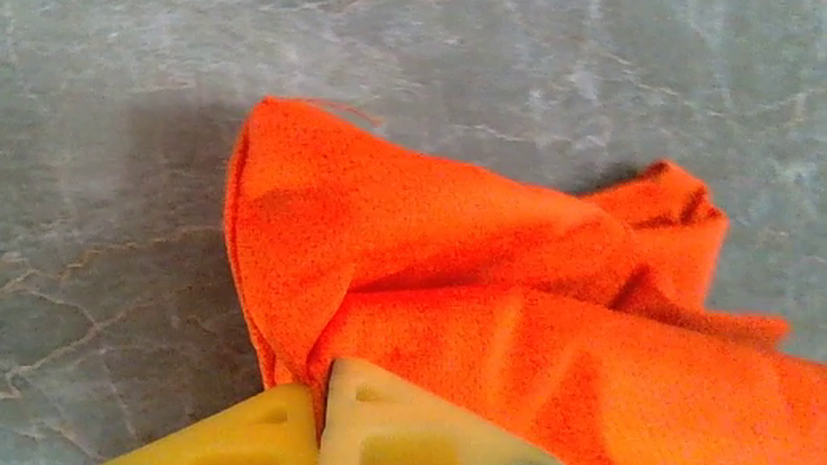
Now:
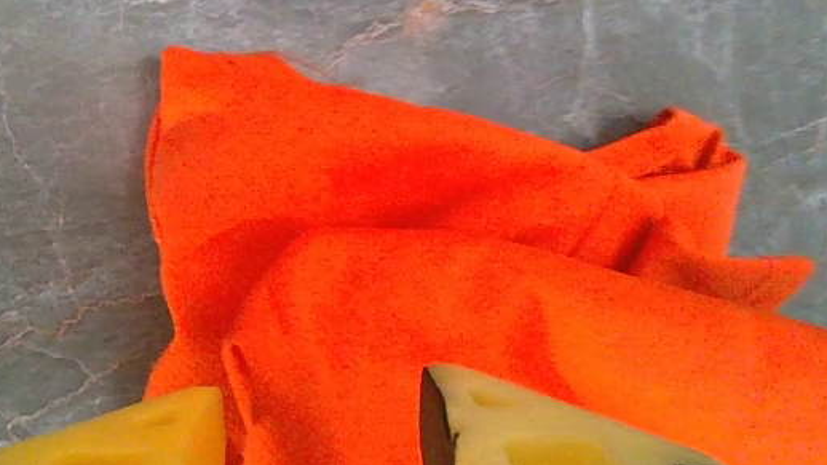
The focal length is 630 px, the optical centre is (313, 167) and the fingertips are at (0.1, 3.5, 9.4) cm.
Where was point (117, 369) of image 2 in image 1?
[123, 318]
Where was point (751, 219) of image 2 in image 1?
[736, 189]
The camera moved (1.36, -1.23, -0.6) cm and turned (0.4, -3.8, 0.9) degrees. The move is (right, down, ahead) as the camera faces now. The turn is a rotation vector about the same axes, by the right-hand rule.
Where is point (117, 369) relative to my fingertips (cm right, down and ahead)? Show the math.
In image 1: (123, 318)
Lens distortion: small
Corrected for the turn = (123, 318) rotated by (-0.4, 3.8, -0.9) degrees = (170, 323)
Shift in x = 170 - 117 = 53 px
Pixels from centre = 170 - 313 = -143 px
Depth = (focal length * move right - pixels from centre * move ahead) / shift = (630 * 1.36 - (-143) * (-0.6)) / 53 = (856.8 - 85.8) / 53 = 771 / 53 = 14.5 cm
Right of the camera = (x - centre x) * depth / focal length = (117 - 313) * 14.5 / 630 = -4.5 cm
Down from the camera = (y - centre y) * depth / focal length = (369 - 167) * 14.5 / 630 = 4.6 cm
From the fingertips = (right, down, depth) - fingertips = (-4.5, 4.6, 14.5) - (0.1, 3.5, 9.4) = (-4.6, 1.1, 5.1) cm
Is that point where the fingertips would close? no
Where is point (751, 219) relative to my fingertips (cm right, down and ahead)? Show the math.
In image 1: (736, 189)
Lens distortion: small
Corrected for the turn = (736, 189) rotated by (-0.4, 3.8, -0.9) degrees = (800, 187)
Shift in x = 800 - 751 = 49 px
Pixels from centre = 800 - 313 = 487 px
Depth = (focal length * move right - pixels from centre * move ahead) / shift = (630 * 1.36 - 487 * (-0.6)) / 49 = (856.8 - (-292.2)) / 49 = 1149 / 49 = 23.4 cm
Right of the camera ≈ 16.4 cm
Down from the camera ≈ 2.0 cm
From the fingertips = (right, down, depth) - fingertips = (16.4, 2.0, 23.4) - (0.1, 3.5, 9.4) = (16.3, -1.5, 14.0) cm
Is that point where the fingertips would close? no
